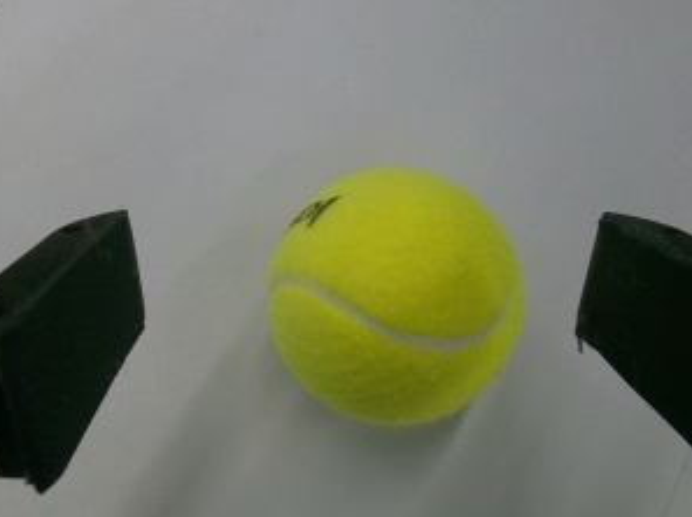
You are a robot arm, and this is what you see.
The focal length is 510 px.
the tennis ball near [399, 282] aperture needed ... 6.1 centimetres
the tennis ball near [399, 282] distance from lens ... 10.7 centimetres
